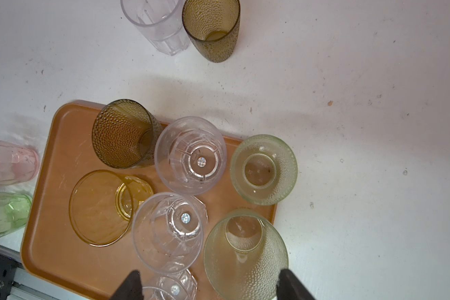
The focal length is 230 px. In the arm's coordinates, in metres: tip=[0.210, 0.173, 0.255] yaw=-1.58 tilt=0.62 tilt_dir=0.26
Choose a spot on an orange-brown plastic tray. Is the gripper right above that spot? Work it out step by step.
Orange-brown plastic tray: at (86, 268)
Where the gripper would land: (235, 211)
Error right in the picture ≈ -0.234 m
Error up in the picture ≈ -0.085 m
Picture right, in the arm's axes = (cos(yaw), sin(yaw)) = (cos(-1.58), sin(-1.58)) = (-0.009, -1.000)
Picture up, in the arm's axes = (-sin(yaw), cos(yaw)) = (1.000, -0.009)
Move = error right × picture right + error up × picture up = -0.234 × (-0.009, -1.000) + (-0.085) × (1.000, -0.009) = (-0.083, 0.235) m
New position = tip + move = (0.210, 0.173) + (-0.083, 0.235) = (0.127, 0.408) m
Distance to move = √((-0.083)² + 0.235²) = 0.249 m
Lined up (within 0.02 m)? 0.249 ≥ 0.02, so no
